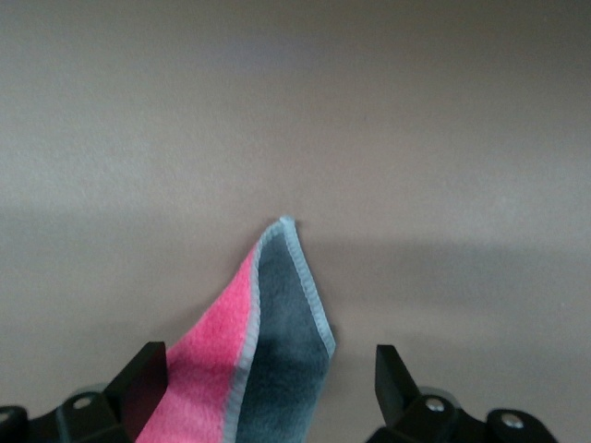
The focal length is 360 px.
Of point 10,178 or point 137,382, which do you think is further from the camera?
point 10,178

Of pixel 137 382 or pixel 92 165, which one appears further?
pixel 92 165

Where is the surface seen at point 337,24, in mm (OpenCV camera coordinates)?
(20, -98, 175)

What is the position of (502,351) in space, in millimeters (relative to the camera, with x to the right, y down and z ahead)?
(104, 65, 180)

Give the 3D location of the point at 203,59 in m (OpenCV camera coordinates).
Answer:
(-0.046, -0.080, 0.173)

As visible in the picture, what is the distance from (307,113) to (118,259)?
0.117 m

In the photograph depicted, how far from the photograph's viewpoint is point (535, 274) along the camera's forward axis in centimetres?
18.0

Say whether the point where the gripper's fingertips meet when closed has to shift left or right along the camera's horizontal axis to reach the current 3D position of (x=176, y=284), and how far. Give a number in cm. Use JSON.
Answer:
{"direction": "left", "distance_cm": 4.8}

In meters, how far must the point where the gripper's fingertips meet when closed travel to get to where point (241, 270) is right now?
0.041

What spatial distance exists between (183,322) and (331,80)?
140 mm

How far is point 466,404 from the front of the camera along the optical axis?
18.0 cm

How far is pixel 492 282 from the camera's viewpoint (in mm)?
179

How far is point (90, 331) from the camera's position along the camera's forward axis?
17.4cm

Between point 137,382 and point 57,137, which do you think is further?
point 57,137

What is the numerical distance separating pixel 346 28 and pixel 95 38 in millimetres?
122

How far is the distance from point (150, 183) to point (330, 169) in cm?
8.8

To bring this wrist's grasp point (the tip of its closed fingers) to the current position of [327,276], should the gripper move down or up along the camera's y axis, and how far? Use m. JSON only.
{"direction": "up", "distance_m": 0.033}

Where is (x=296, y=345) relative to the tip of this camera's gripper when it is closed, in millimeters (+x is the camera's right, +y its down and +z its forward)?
(10, 0, 10)

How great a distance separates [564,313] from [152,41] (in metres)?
0.247

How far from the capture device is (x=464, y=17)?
17.6cm

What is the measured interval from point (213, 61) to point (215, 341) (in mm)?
131

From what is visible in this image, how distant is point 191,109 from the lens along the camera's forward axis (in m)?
0.173

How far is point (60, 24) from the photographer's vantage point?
17.1 centimetres

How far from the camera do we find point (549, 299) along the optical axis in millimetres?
180

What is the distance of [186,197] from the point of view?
0.571 feet
